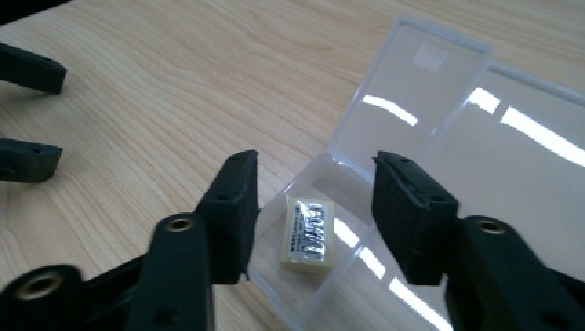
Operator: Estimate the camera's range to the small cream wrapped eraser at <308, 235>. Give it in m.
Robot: Around 0.141 meters.
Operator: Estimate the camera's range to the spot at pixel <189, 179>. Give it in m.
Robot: Around 0.170 meters.
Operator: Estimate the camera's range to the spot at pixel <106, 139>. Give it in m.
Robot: Around 0.191 meters.
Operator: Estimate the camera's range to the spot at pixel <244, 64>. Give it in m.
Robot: Around 0.235 meters.
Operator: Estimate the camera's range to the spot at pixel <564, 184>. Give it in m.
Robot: Around 0.163 meters.
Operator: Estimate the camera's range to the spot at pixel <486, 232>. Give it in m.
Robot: Around 0.065 meters.
